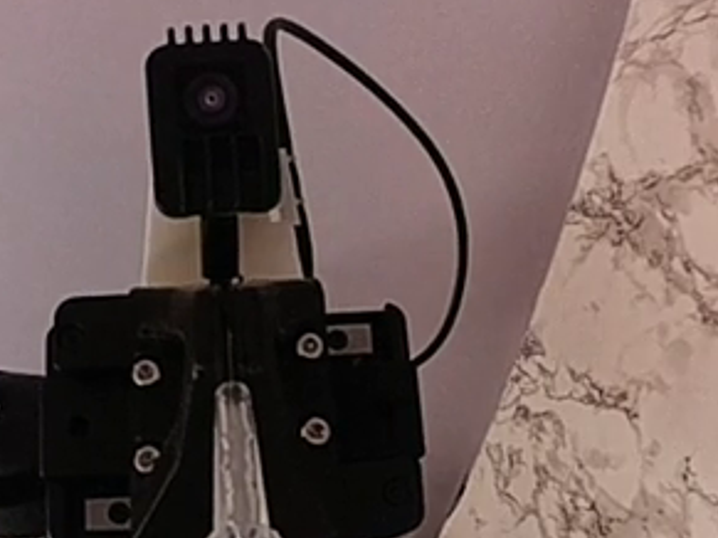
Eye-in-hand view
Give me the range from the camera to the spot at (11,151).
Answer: ~0.644 metres
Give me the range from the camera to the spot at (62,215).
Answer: ~0.664 metres
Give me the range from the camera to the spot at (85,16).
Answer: ~0.641 metres
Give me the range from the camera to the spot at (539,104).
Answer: ~0.747 metres
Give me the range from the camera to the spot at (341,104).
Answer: ~0.706 metres
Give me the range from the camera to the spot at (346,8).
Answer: ~0.693 metres
